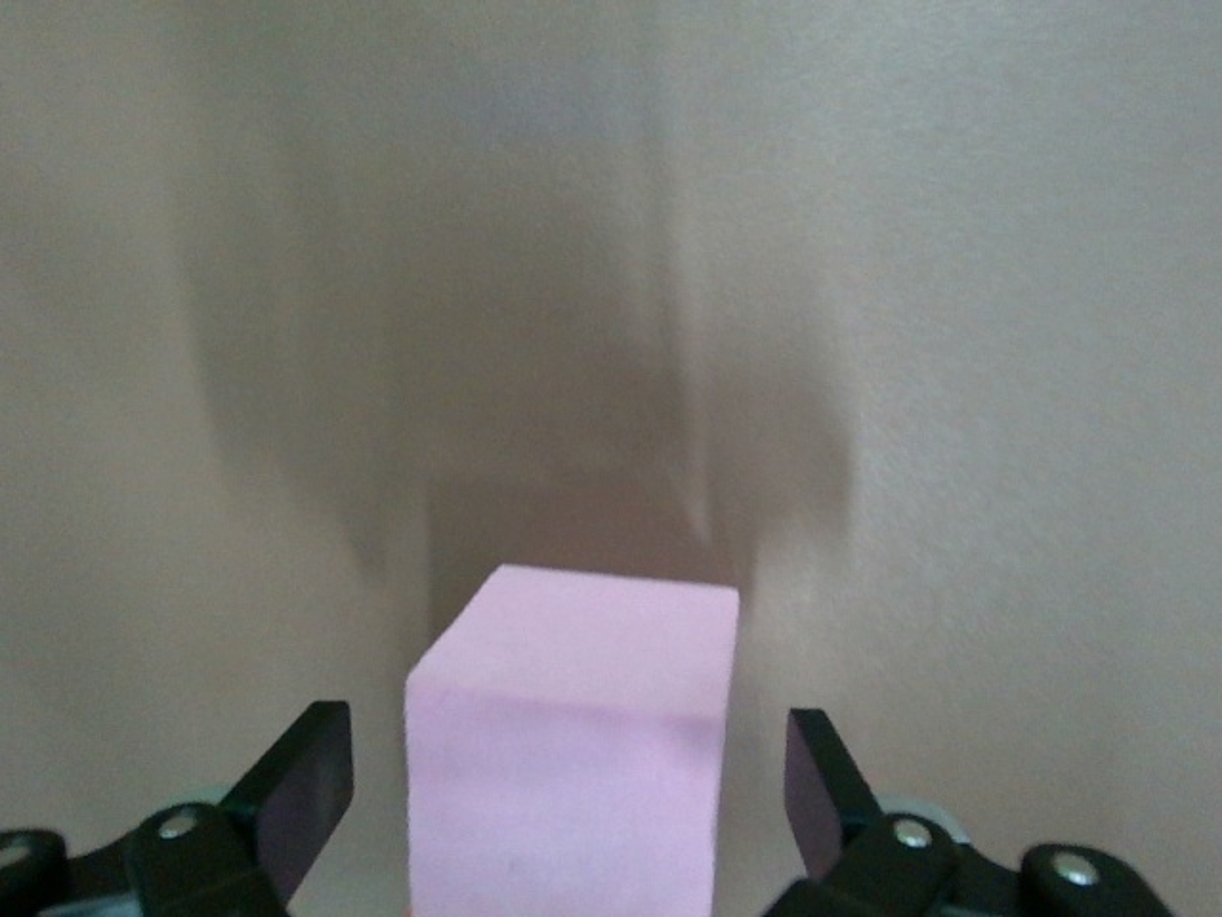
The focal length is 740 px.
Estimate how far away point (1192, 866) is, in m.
0.182
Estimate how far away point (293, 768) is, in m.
0.124
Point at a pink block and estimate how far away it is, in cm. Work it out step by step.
Position in the image: (566, 705)
Opposite edges: (407, 741), (722, 741)
Span in pixels = 722 - 407 = 315 px
Real span ≈ 5.8 cm
Distance = focal length × real span / span in pixels = 740 × 5.8 / 315 = 13.6 cm
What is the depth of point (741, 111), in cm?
15.7
